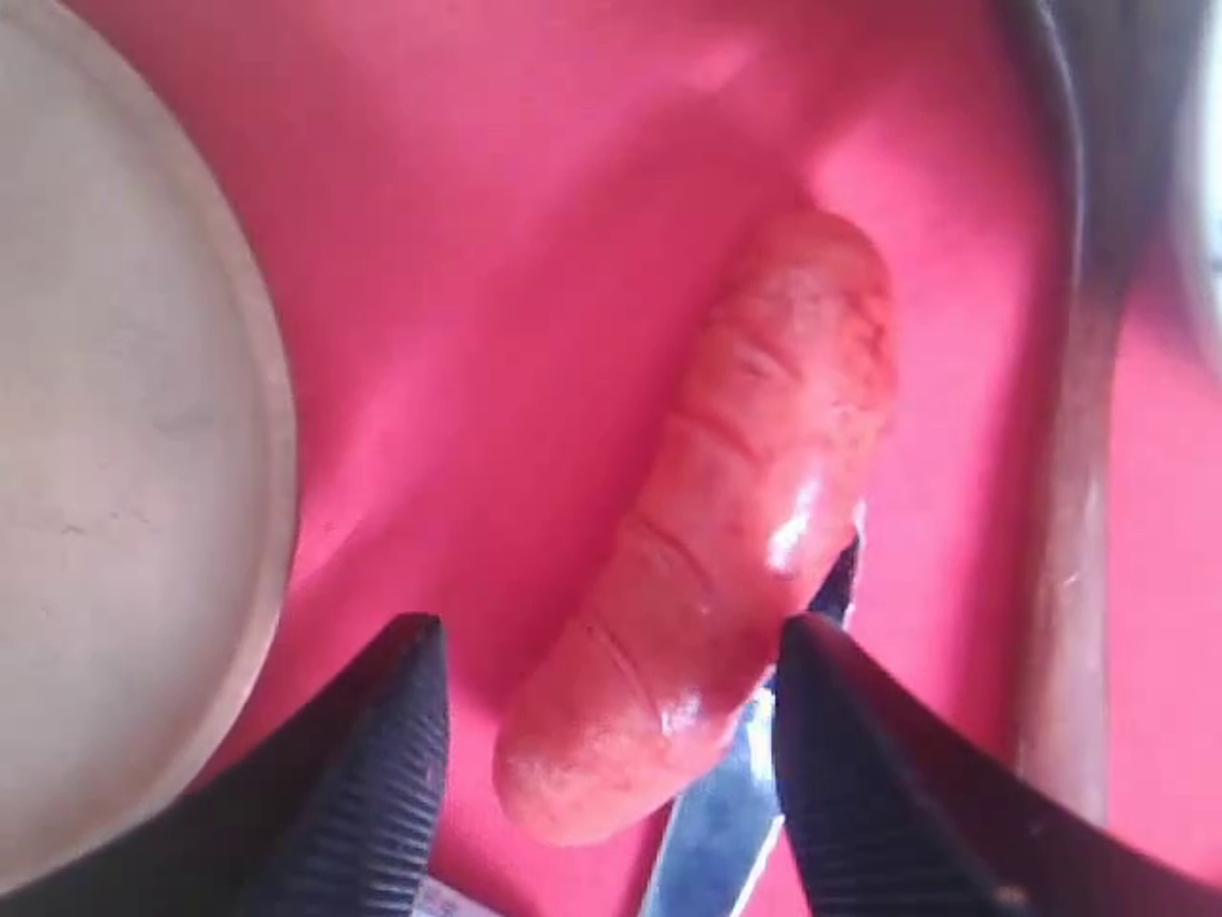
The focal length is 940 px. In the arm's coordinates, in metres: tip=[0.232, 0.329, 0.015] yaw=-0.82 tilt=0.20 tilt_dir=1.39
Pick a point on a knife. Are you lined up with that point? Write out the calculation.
Knife: pixel (713, 853)
Where the gripper would land: (621, 672)
Gap right in the picture ≈ 0.013 m
Gap up in the picture ≈ -0.038 m
Picture right, in the arm's axes = (cos(yaw), sin(yaw)) = (cos(-0.82), sin(-0.82)) = (0.682, -0.731)
Picture up, in the arm's axes = (-sin(yaw), cos(yaw)) = (0.731, 0.682)
Move = gap right × picture right + gap up × picture up = 0.013 × (0.682, -0.731) + (-0.038) × (0.731, 0.682) = (-0.019, -0.035) m
Goal = tip + move = (0.232, 0.329) + (-0.019, -0.035) = (0.213, 0.294) m
Distance to move = √((-0.019)² + (-0.035)²) = 0.040 m
Lined up (within 0.02 m)? 0.040 ≥ 0.02, so no
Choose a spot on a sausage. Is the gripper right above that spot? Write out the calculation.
Sausage: pixel (728, 535)
Where the gripper would land: (621, 672)
Gap right in the picture ≈ 0.013 m
Gap up in the picture ≈ 0.020 m
Picture right, in the arm's axes = (cos(yaw), sin(yaw)) = (cos(-0.82), sin(-0.82)) = (0.682, -0.731)
Picture up, in the arm's axes = (-sin(yaw), cos(yaw)) = (0.731, 0.682)
Move = gap right × picture right + gap up × picture up = 0.013 × (0.682, -0.731) + 0.020 × (0.731, 0.682) = (0.023, 0.004) m
Goal = tip + move = (0.232, 0.329) + (0.023, 0.004) = (0.255, 0.333) m
Distance to move = √(0.023² + 0.004²) = 0.023 m
Lined up (within 0.02 m)? 0.023 ≥ 0.02, so no
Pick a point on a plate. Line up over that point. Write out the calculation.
Plate: pixel (115, 478)
Where the gripper would land: (621, 672)
Gap right in the picture ≈ -0.079 m
Gap up in the picture ≈ 0.018 m
Picture right, in the arm's axes = (cos(yaw), sin(yaw)) = (cos(-0.82), sin(-0.82)) = (0.682, -0.731)
Picture up, in the arm's axes = (-sin(yaw), cos(yaw)) = (0.731, 0.682)
Move = gap right × picture right + gap up × picture up = -0.079 × (0.682, -0.731) + 0.018 × (0.731, 0.682) = (-0.041, 0.070) m
Goal = tip + move = (0.232, 0.329) + (-0.041, 0.070) = (0.191, 0.399) m
Distance to move = √((-0.041)² + 0.070²) = 0.081 m
Already lined up (within 0.02 m)? 0.081 ≥ 0.02, so no
